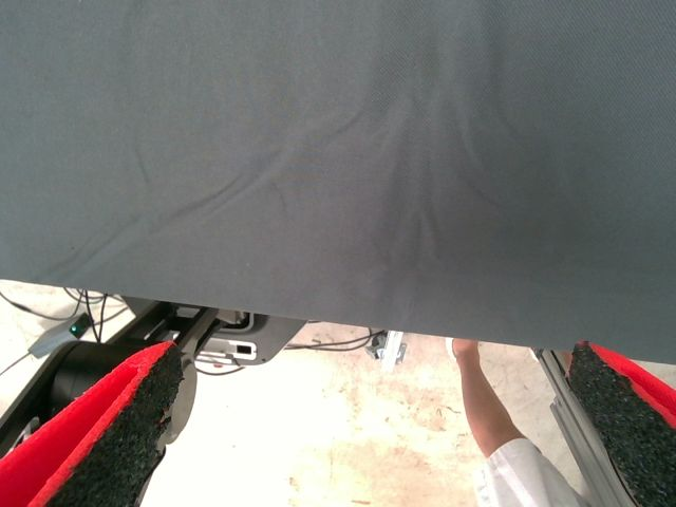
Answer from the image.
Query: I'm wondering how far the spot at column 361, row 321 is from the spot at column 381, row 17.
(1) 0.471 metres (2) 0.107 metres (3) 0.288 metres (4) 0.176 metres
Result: 4
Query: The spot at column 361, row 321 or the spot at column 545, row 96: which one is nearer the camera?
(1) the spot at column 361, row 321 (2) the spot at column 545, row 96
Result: 2
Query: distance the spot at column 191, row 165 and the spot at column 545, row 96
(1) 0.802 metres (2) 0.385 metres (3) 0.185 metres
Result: 3
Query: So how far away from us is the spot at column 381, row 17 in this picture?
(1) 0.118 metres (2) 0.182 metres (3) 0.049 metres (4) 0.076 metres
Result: 2
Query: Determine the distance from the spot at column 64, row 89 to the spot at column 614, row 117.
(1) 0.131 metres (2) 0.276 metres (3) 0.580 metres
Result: 2
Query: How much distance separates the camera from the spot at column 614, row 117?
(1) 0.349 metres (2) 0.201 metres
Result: 2
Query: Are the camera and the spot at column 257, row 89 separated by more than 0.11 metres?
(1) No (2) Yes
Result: 2
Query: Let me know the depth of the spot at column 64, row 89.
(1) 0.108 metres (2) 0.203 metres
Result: 2
